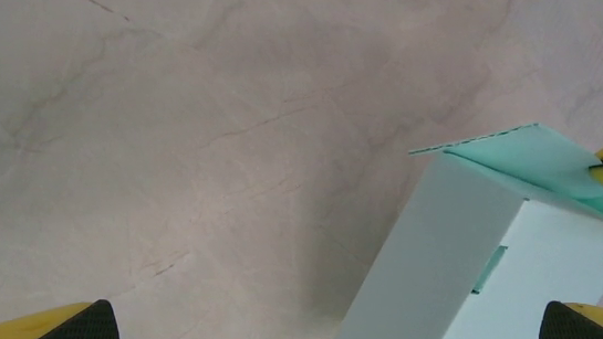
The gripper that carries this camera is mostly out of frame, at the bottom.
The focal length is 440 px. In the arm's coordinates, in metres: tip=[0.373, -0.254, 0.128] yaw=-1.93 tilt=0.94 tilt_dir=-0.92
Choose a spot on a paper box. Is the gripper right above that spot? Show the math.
Paper box: pixel (506, 230)
Spot straight below the gripper: (172, 312)
Error right in the image ≈ 0.077 m
Error up in the image ≈ 0.027 m
Image right, in the arm's axes = (cos(yaw), sin(yaw)) = (cos(-1.93), sin(-1.93)) = (-0.352, -0.936)
Image up, in the arm's axes = (-sin(yaw), cos(yaw)) = (0.936, -0.352)
Move = error right * image right + error up * image up = 0.077 * (-0.352, -0.936) + 0.027 * (0.936, -0.352) = (-0.002, -0.082) m
New position = tip + move = (0.373, -0.254) + (-0.002, -0.082) = (0.371, -0.336) m
Distance to move = sqrt((-0.002)^2 + (-0.082)^2) = 0.082 m
Lined up (within 0.02 m)? 0.082 >= 0.02, so no
